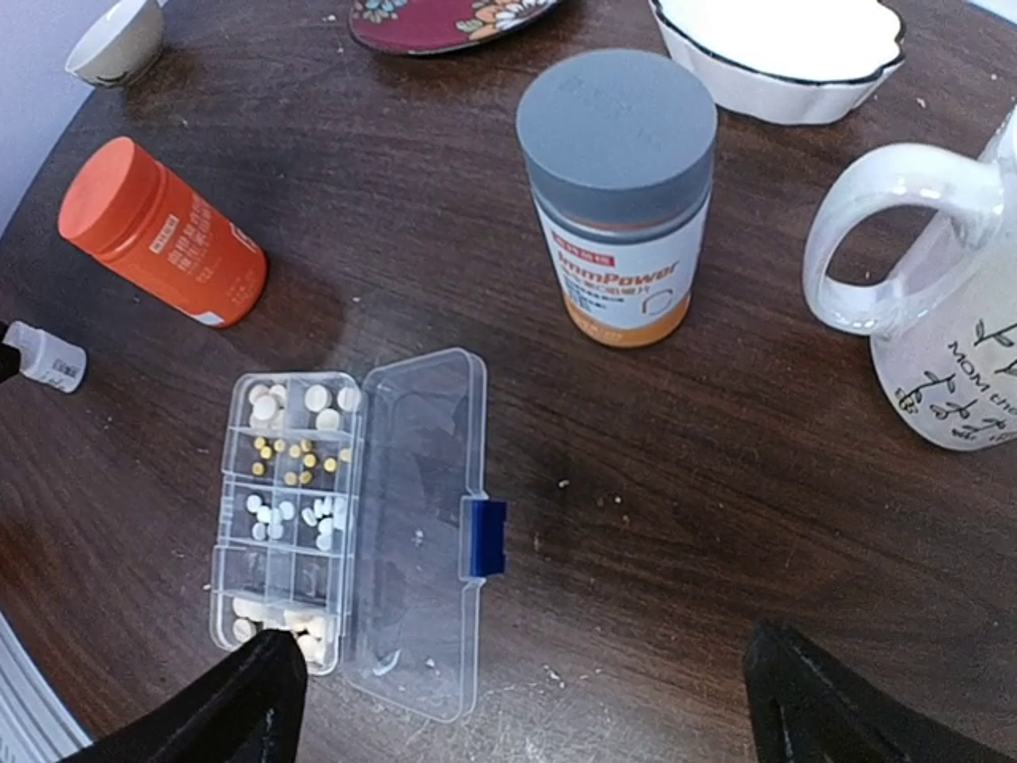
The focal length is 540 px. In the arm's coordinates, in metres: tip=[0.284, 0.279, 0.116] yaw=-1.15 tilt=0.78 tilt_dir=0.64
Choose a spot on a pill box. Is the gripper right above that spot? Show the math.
Pill box: pixel (386, 600)
Where the gripper would land: (583, 613)
Offset right in the picture ≈ -0.074 m
Offset up in the picture ≈ 0.004 m
Picture right, in the arm's axes = (cos(yaw), sin(yaw)) = (cos(-1.15), sin(-1.15)) = (0.408, -0.913)
Picture up, in the arm's axes = (-sin(yaw), cos(yaw)) = (0.913, 0.408)
Move = offset right × picture right + offset up × picture up = -0.074 × (0.408, -0.913) + 0.004 × (0.913, 0.408) = (-0.027, 0.069) m
Goal = tip + move = (0.284, 0.279) + (-0.027, 0.069) = (0.257, 0.348) m
Distance to move = √((-0.027)² + 0.069²) = 0.074 m
Lined up (within 0.02 m)? 0.074 ≥ 0.02, so no
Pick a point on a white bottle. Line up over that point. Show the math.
White bottle: pixel (51, 361)
Where the gripper would land: (583, 613)
Offset right in the picture ≈ -0.320 m
Offset up in the picture ≈ 0.120 m
Picture right, in the arm's axes = (cos(yaw), sin(yaw)) = (cos(-1.15), sin(-1.15)) = (0.408, -0.913)
Picture up, in the arm's axes = (-sin(yaw), cos(yaw)) = (0.913, 0.408)
Move = offset right × picture right + offset up × picture up = -0.320 × (0.408, -0.913) + 0.120 × (0.913, 0.408) = (-0.021, 0.341) m
Goal = tip + move = (0.284, 0.279) + (-0.021, 0.341) = (0.263, 0.620) m
Distance to move = √((-0.021)² + 0.341²) = 0.342 m
Lined up before the move (within 0.02 m)? 0.342 ≥ 0.02, so no
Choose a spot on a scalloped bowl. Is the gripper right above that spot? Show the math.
Scalloped bowl: pixel (779, 99)
Where the gripper would land: (583, 613)
Offset right in the picture ≈ 0.110 m
Offset up in the picture ≈ 0.208 m
Picture right, in the arm's axes = (cos(yaw), sin(yaw)) = (cos(-1.15), sin(-1.15)) = (0.408, -0.913)
Picture up, in the arm's axes = (-sin(yaw), cos(yaw)) = (0.913, 0.408)
Move = offset right × picture right + offset up × picture up = 0.110 × (0.408, -0.913) + 0.208 × (0.913, 0.408) = (0.235, -0.016) m
Goal = tip + move = (0.284, 0.279) + (0.235, -0.016) = (0.519, 0.263) m
Distance to move = √(0.235² + (-0.016)²) = 0.236 m
Lined up (within 0.02 m)? 0.236 ≥ 0.02, so no
